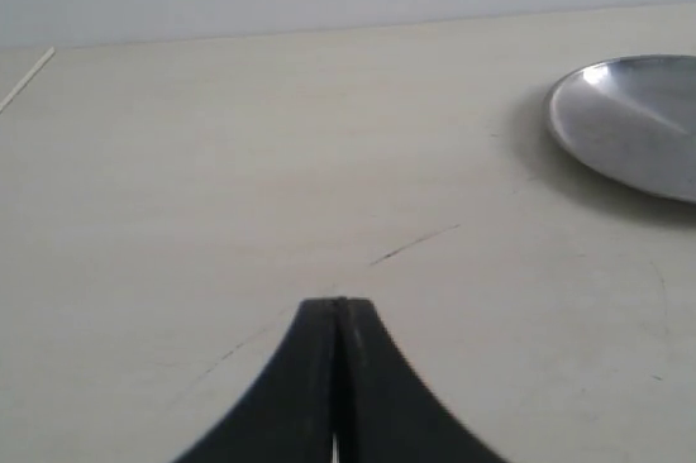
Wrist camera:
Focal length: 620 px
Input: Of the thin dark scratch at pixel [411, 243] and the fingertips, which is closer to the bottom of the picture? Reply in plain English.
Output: The fingertips are closer to the bottom edge than the thin dark scratch at pixel [411, 243].
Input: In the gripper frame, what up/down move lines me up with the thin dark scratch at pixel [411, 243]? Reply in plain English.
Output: The up/down offset of the thin dark scratch at pixel [411, 243] from the tool axis, in the gripper's frame, is 10cm down.
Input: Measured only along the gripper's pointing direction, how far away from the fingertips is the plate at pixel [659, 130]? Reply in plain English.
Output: Ignoring sideways offset, the plate at pixel [659, 130] is ahead of the fingertips along the tool axis by 34cm.
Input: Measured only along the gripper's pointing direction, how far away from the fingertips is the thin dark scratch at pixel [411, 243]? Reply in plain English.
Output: Ignoring sideways offset, the thin dark scratch at pixel [411, 243] is ahead of the fingertips along the tool axis by 25cm.
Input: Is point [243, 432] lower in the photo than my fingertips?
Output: Yep.
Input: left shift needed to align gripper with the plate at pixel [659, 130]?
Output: Nope
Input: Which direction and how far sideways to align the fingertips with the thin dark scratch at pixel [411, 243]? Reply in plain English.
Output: To be in line with the thin dark scratch at pixel [411, 243], the fingertips should slide 5cm to the right.
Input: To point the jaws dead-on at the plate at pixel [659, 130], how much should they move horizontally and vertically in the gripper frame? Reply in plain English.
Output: The alignment correction needed for the plate at pixel [659, 130] in the end effector's frame is 23cm to the right and 6cm down.
